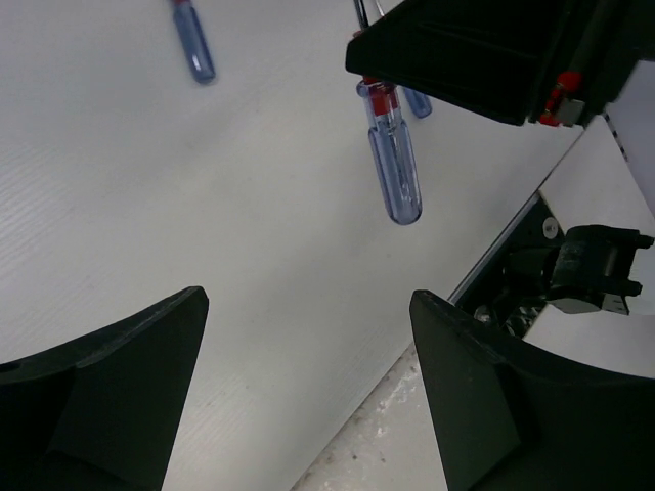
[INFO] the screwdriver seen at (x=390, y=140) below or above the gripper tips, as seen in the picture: above
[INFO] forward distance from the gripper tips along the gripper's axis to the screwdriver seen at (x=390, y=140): 4 inches
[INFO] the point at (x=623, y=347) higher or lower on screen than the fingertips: lower
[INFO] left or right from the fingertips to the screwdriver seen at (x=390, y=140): right
